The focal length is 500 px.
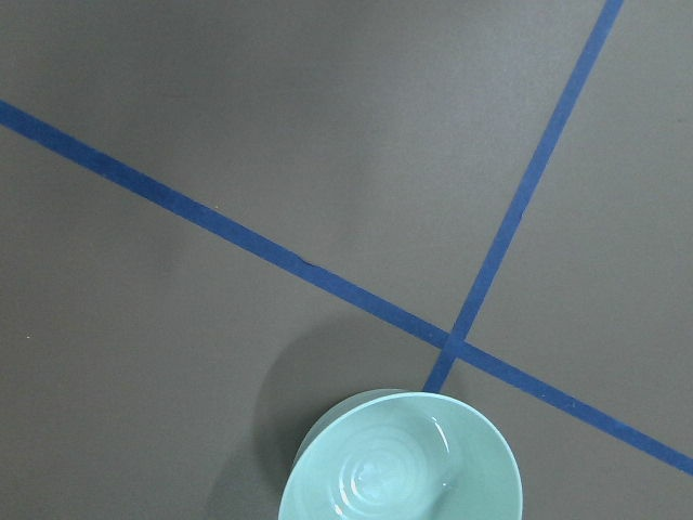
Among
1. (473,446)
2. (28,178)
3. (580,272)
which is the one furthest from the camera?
(580,272)

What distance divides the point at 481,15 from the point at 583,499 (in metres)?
0.28

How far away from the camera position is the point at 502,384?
0.28m

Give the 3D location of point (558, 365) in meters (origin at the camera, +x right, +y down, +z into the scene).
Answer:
(0.123, 0.060, 0.291)

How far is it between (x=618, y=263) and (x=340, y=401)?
7.16 inches

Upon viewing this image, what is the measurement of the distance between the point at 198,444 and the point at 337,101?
187 mm

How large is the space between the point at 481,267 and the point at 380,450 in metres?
0.11

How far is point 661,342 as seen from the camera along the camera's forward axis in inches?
12.03

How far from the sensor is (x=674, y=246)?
0.999 ft

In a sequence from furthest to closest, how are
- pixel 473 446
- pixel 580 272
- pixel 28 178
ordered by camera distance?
pixel 580 272
pixel 473 446
pixel 28 178

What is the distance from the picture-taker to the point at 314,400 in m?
0.26

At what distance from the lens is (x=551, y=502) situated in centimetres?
29.5

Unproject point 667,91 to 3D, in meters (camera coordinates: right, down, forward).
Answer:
(0.192, -0.102, 0.299)

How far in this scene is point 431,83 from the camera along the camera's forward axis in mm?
268

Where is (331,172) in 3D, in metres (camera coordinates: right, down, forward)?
(-0.007, -0.046, 0.259)

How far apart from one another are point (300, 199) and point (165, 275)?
76 mm

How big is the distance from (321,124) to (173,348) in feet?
0.44

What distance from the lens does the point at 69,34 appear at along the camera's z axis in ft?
0.76

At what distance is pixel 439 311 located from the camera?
0.27 metres

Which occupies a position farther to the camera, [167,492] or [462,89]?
[462,89]

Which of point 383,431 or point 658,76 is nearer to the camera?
point 383,431

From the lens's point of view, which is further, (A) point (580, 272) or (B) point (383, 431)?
(A) point (580, 272)

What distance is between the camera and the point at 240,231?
250 mm
